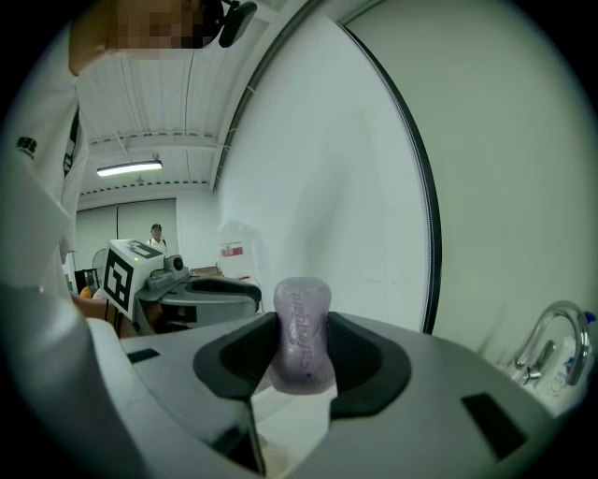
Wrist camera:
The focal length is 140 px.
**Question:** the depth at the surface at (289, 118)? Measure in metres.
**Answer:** about 0.609 metres

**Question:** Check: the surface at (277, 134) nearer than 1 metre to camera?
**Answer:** yes

